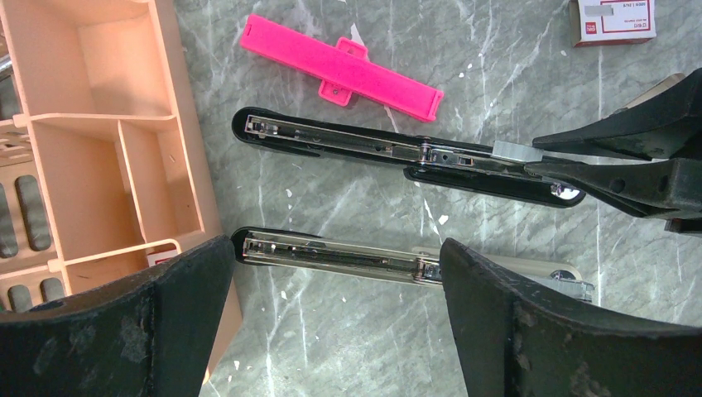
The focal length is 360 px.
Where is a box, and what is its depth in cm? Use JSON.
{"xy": [610, 22], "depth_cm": 29.5}
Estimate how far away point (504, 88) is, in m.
0.30
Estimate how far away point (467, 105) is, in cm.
29.8
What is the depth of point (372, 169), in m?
0.29
